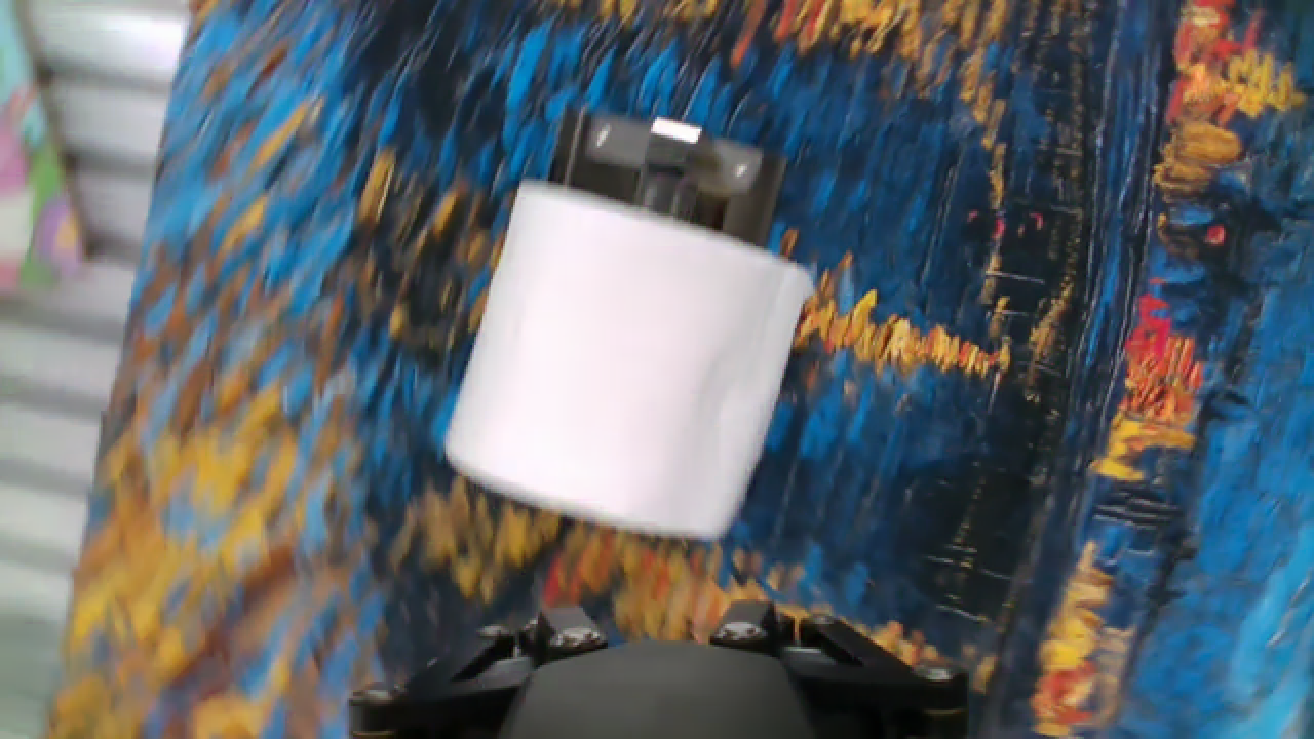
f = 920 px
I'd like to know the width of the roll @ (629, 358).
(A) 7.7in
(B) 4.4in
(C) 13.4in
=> (B)
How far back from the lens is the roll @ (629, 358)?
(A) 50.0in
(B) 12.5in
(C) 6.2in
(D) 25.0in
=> (B)
